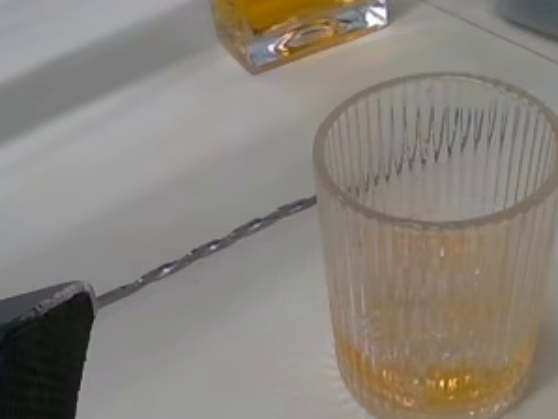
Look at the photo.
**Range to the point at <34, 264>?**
0.314 m

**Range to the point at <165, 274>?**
0.301 m

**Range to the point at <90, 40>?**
0.460 m

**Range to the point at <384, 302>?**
0.199 m

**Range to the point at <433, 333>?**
0.199 m

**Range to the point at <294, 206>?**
0.324 m

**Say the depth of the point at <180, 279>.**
0.298 m

